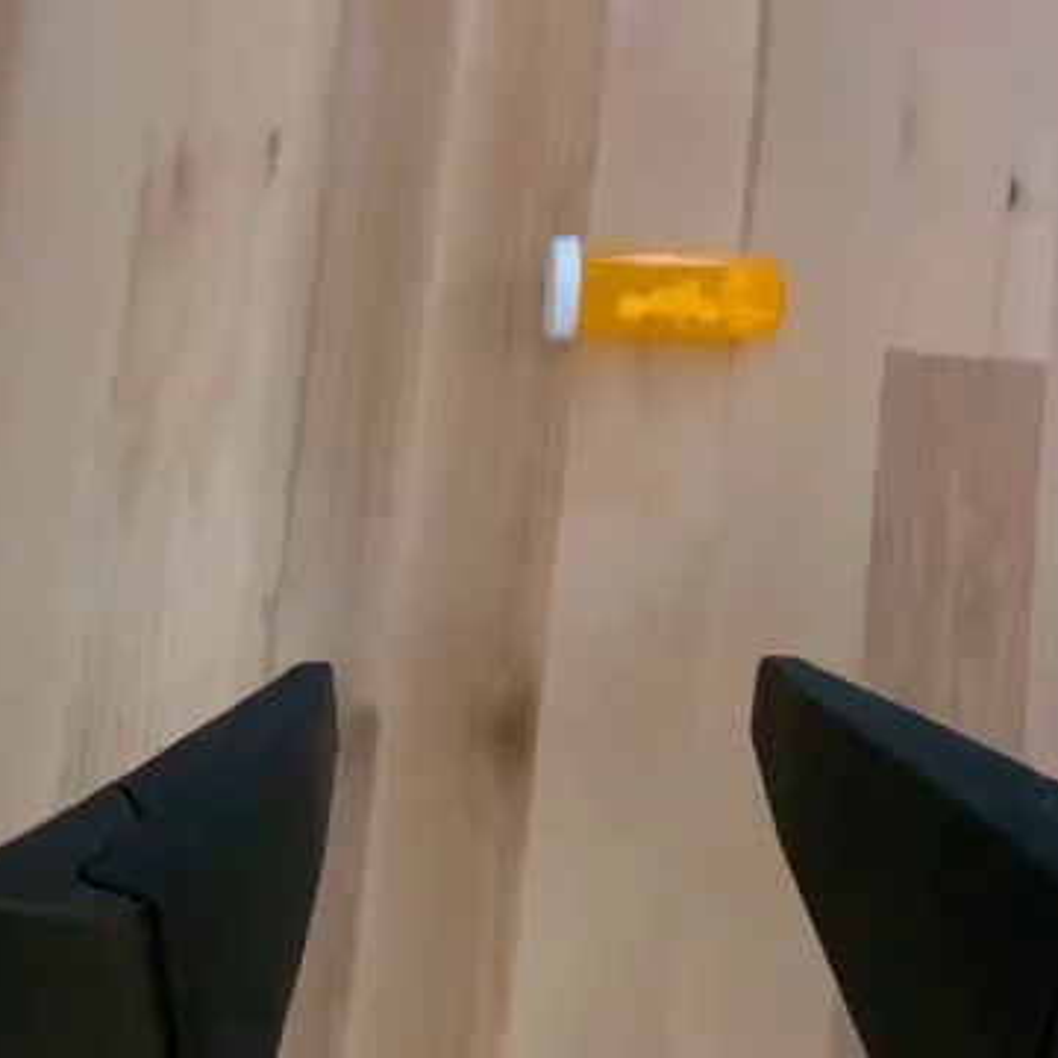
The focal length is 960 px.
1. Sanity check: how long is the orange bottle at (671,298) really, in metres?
0.063 m.
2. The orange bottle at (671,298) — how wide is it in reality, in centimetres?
2.3 cm.
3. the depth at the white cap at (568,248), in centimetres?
25.5 cm.
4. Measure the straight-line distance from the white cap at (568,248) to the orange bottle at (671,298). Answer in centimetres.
3.1 cm.
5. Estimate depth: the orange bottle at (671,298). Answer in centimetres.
25.6 cm.
